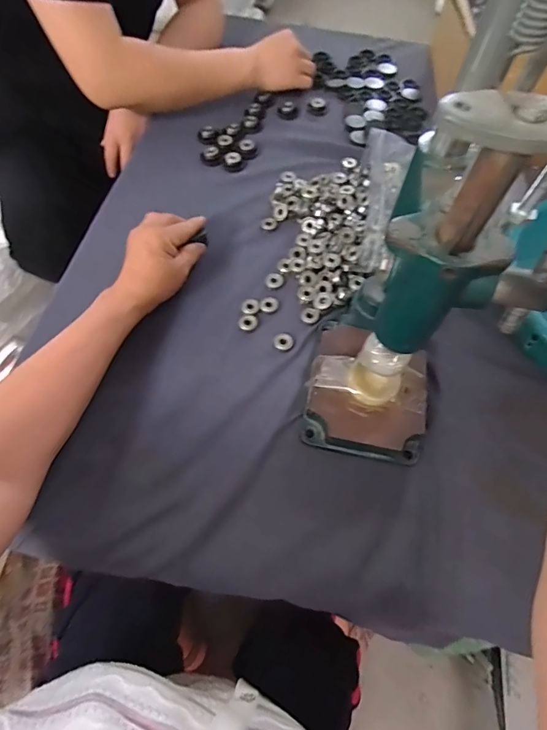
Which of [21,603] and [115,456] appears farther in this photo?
[21,603]

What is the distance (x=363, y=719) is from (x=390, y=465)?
2.053ft

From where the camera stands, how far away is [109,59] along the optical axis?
1.754ft

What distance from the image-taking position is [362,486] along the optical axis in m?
0.384

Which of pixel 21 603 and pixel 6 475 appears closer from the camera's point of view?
pixel 6 475

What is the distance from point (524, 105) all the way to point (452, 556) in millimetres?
332

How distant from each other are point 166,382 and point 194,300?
4.19 inches

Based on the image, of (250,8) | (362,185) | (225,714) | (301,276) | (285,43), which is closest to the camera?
(225,714)

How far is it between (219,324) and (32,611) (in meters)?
0.426

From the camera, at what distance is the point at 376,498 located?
379 millimetres

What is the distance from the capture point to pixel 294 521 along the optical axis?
1.195 feet

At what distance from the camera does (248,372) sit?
0.439 m

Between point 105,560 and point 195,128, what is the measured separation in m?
0.624

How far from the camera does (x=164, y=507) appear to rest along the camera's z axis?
368mm

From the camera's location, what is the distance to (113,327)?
400mm

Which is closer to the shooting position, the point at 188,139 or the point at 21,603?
the point at 21,603

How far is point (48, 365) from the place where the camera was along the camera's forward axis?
1.175 feet

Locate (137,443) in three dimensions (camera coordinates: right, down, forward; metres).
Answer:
(-0.132, 0.076, 0.394)

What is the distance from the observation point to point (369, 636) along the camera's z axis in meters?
0.720

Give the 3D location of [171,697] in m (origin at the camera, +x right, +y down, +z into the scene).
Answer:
(-0.068, 0.222, 0.271)

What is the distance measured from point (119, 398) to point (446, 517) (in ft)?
1.088

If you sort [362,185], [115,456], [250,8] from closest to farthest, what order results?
[115,456]
[362,185]
[250,8]

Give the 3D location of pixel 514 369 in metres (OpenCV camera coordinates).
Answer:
(0.262, 0.005, 0.442)
